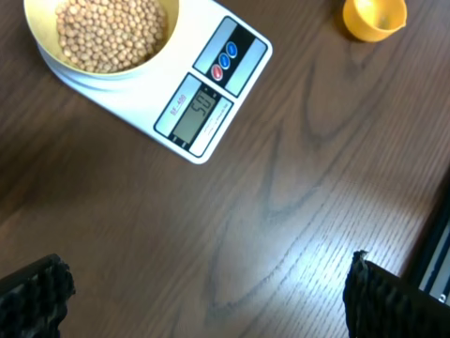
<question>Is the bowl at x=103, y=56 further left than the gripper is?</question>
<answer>yes</answer>
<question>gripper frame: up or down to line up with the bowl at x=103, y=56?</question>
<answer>up</answer>
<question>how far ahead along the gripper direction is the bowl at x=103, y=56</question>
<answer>21 centimeters</answer>
